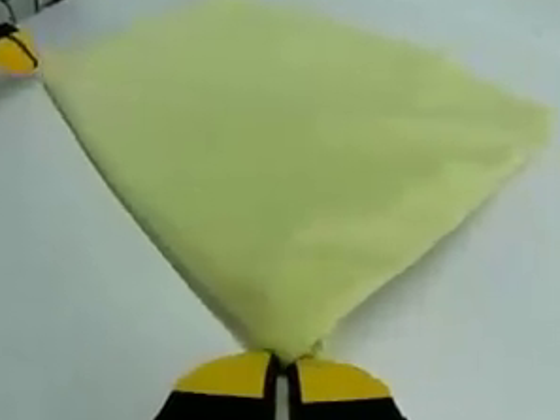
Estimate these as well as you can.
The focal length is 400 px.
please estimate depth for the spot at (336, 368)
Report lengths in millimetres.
97
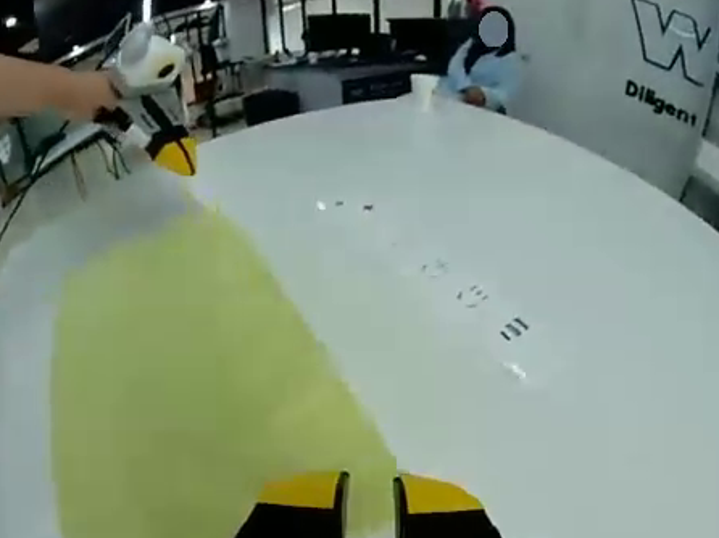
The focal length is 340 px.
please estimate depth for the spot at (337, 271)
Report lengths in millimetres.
288
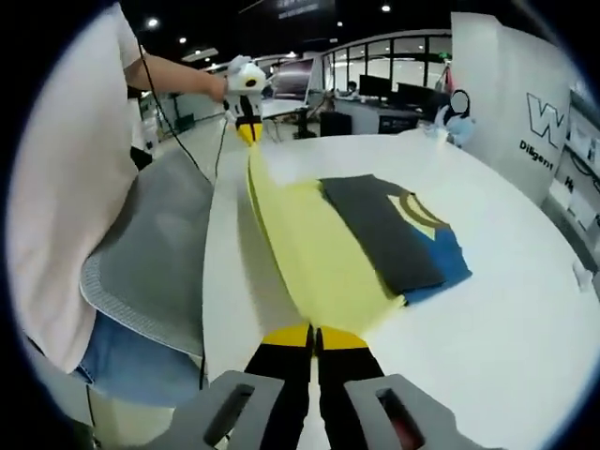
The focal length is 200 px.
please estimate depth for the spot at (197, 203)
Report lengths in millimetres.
388
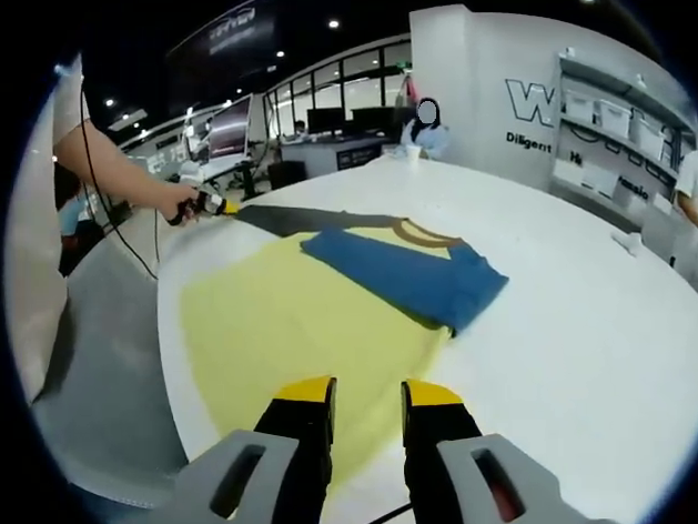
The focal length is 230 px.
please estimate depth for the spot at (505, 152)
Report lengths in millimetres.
1915
